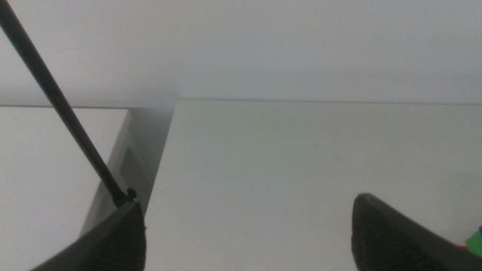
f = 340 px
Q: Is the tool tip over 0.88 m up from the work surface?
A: no
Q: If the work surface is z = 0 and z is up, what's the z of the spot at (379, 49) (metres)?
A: about 0.133 m
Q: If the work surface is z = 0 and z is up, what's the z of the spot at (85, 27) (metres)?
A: about 0.175 m
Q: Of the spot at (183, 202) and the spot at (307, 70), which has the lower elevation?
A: the spot at (183, 202)
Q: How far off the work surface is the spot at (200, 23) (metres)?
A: about 0.184 m
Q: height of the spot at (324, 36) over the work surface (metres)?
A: about 0.160 m
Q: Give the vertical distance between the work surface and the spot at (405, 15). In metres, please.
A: about 0.198 m
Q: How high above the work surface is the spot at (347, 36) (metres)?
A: about 0.159 m
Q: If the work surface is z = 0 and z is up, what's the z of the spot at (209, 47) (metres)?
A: about 0.134 m
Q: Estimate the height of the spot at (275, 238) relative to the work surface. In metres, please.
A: about 0.000 m
